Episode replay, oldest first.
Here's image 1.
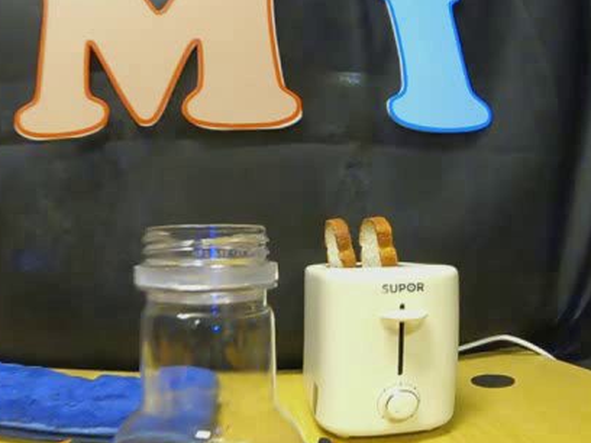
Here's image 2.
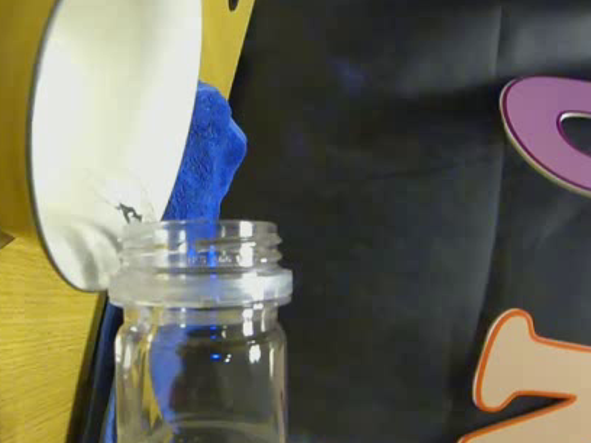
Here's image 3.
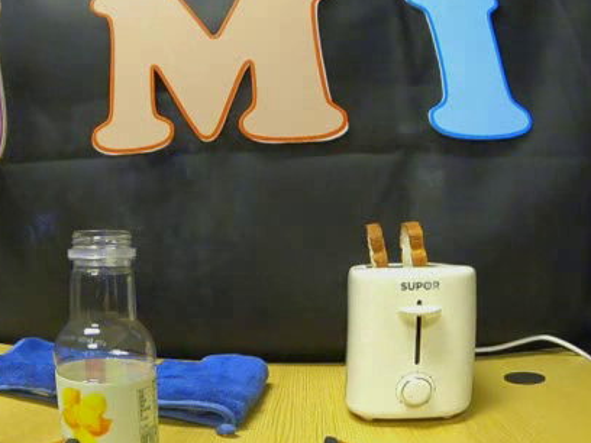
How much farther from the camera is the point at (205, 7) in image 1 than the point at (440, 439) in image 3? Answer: 0.177 metres
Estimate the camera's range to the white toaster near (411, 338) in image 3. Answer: 0.396 metres
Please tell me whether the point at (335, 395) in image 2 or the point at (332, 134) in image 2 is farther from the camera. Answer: the point at (332, 134) in image 2
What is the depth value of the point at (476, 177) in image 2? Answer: 0.497 metres
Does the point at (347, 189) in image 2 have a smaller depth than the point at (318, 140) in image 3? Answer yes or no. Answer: yes
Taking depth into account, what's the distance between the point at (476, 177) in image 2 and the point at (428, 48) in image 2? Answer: 0.189 metres
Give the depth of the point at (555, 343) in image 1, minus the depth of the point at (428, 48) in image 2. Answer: 0.103 metres
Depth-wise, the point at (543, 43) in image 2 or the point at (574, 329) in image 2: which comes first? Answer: the point at (574, 329) in image 2
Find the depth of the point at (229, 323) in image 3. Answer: 0.633 metres
